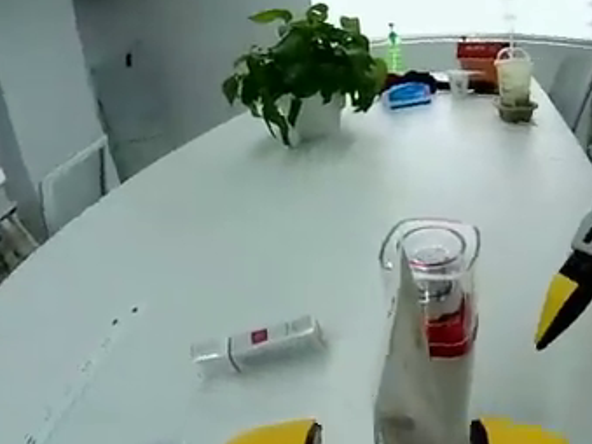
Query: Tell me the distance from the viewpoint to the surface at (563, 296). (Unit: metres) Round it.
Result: 0.18 m.
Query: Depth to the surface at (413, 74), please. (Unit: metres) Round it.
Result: 1.13 m.
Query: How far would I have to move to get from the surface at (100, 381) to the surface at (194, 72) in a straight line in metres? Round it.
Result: 2.78 m.
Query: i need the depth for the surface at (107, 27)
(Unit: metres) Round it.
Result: 2.82 m.
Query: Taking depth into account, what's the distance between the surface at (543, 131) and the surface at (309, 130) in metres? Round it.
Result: 0.55 m.
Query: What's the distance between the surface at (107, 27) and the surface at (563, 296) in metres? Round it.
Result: 3.84 m.
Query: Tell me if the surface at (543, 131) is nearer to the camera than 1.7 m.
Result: Yes.
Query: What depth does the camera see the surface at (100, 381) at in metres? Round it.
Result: 0.35 m.
